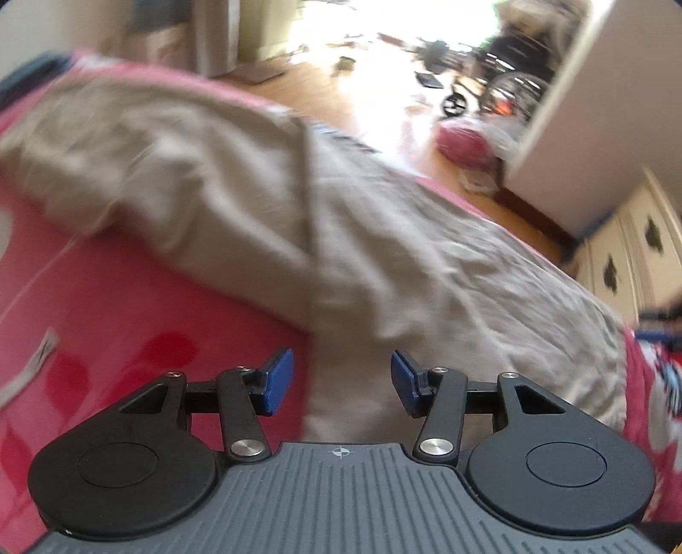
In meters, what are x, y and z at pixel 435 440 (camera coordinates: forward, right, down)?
(0.063, 0.021, 0.036)

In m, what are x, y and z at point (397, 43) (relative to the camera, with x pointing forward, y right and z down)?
(2.195, 0.471, -2.067)

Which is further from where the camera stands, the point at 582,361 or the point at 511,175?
the point at 511,175

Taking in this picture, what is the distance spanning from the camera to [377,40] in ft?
6.84

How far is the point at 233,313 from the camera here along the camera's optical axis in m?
0.21

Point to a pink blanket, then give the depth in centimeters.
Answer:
[107,307], 18.8 centimeters

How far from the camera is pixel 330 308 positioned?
0.624 feet

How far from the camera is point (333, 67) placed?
1.69m

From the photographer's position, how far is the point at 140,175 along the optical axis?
0.622ft

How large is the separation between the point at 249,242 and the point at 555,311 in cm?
27.6

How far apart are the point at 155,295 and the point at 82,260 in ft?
0.29

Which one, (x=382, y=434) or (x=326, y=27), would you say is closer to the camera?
(x=382, y=434)

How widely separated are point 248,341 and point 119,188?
0.15m

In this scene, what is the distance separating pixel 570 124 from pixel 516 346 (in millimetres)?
1043

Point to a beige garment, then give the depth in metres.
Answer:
(264, 205), 0.229 metres

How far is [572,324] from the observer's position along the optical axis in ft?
0.83

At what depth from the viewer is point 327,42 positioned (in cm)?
187.1

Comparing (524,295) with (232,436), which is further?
(524,295)

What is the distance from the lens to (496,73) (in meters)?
1.19
